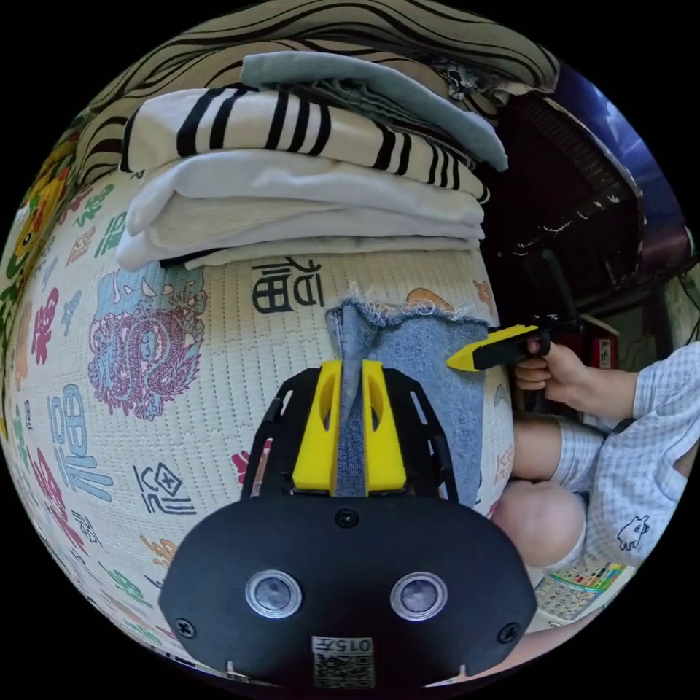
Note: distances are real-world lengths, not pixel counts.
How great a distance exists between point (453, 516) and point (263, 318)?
181mm

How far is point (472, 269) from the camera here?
0.263 m

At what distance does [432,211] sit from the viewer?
15.6cm

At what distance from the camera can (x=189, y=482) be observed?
12.3 cm

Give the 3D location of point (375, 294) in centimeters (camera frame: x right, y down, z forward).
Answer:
(2.2, -6.3, 20.1)

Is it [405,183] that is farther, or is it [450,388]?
[450,388]

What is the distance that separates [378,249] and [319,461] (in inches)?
8.17

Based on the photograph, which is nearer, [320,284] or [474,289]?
[320,284]

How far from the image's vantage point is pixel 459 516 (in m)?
0.044

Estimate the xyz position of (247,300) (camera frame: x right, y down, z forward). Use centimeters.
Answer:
(-9.4, -5.0, 16.4)

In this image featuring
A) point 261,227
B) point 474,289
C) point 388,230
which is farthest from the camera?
point 474,289

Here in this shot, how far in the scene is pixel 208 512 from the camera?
12.2cm

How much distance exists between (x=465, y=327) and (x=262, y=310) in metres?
0.214

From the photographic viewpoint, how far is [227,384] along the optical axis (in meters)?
0.149

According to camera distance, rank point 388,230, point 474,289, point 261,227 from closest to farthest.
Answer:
1. point 261,227
2. point 388,230
3. point 474,289

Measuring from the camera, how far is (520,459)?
0.788 ft

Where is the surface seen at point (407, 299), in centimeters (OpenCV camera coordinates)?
(5.9, -6.2, 21.2)

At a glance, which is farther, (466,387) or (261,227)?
(466,387)

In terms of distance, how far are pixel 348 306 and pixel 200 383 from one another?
14.5cm

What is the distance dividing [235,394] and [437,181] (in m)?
0.263

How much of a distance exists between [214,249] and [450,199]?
0.219 meters

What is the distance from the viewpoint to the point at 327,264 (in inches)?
7.61

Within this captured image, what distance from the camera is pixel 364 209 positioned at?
14.4 cm
